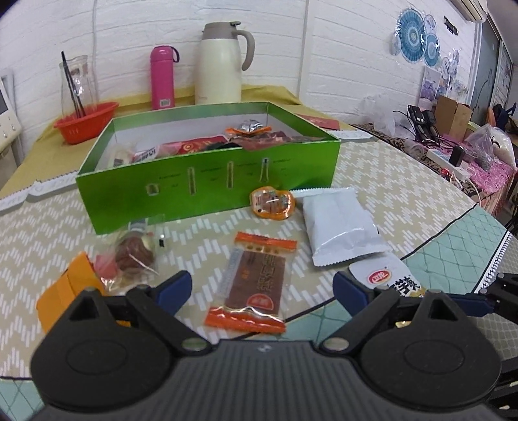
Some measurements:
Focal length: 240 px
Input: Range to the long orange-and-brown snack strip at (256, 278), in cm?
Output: About 18.4 cm
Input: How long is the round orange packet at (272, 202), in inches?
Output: About 1.9 in
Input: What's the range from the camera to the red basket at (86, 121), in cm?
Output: About 39.2 cm
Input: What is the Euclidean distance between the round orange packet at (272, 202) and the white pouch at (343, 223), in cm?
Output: About 7.5 cm
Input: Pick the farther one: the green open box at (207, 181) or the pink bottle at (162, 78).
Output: The pink bottle
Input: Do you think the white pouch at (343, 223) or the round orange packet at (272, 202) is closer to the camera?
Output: The white pouch
